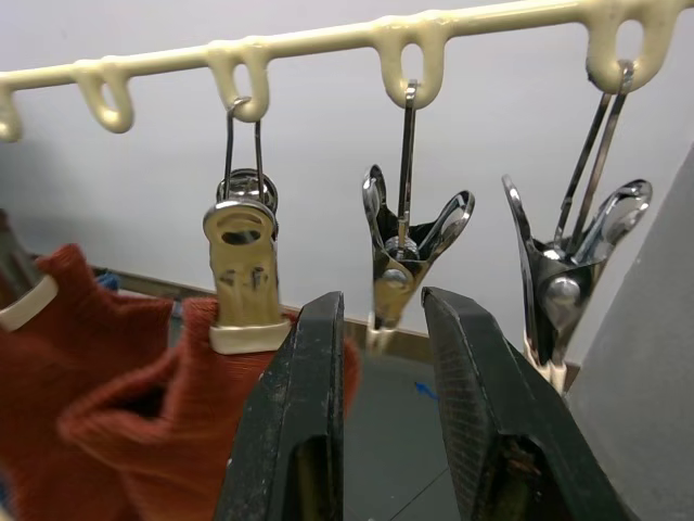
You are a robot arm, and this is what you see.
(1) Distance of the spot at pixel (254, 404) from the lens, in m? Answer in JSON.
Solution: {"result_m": 0.067}
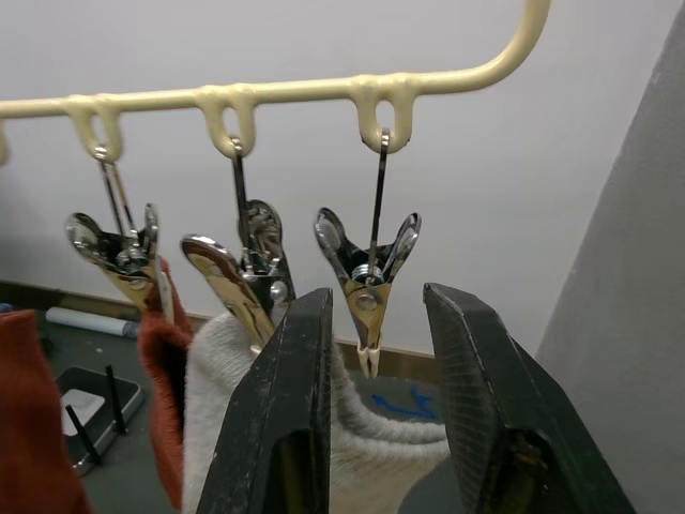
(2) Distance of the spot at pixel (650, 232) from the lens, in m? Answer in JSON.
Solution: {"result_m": 0.607}
